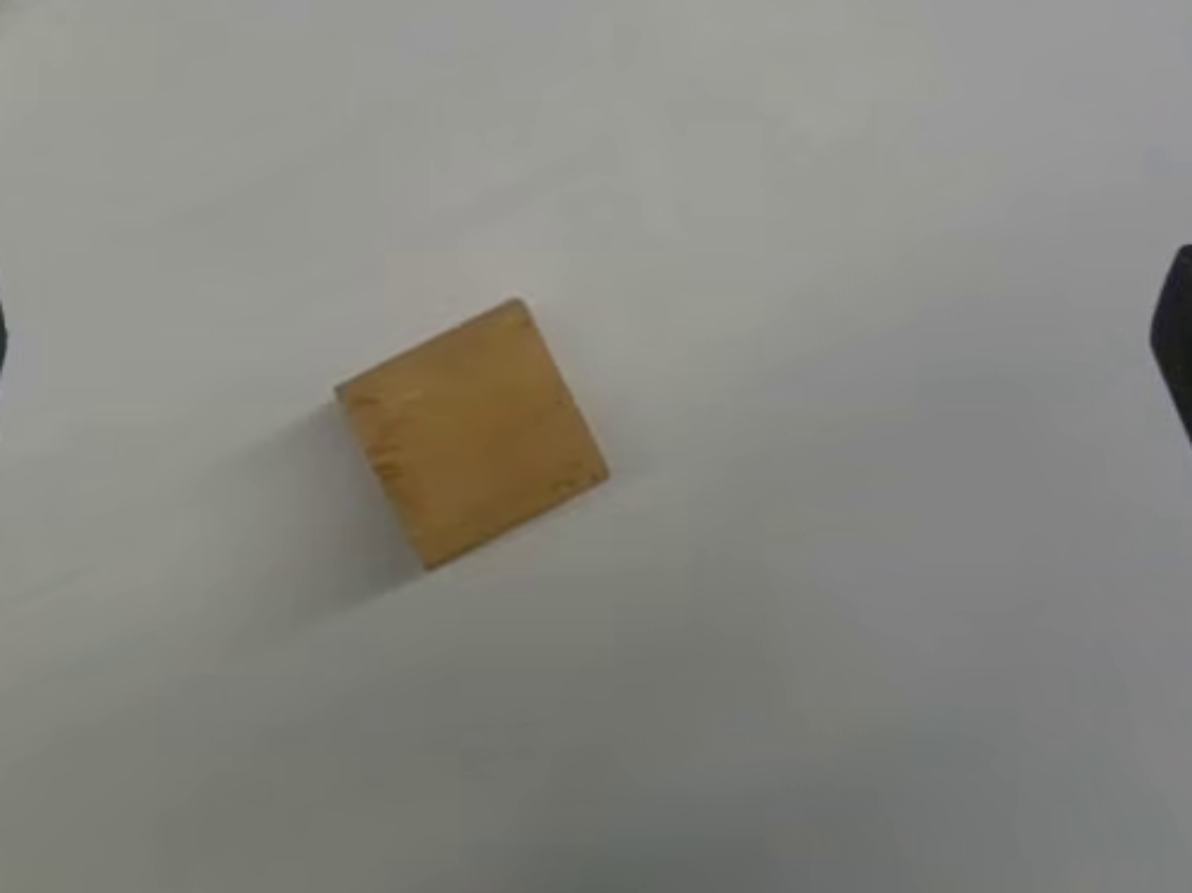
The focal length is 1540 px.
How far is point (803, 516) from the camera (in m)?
0.23
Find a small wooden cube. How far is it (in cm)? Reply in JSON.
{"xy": [466, 414], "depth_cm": 19.9}
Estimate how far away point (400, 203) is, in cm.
23.3
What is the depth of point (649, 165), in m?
0.23
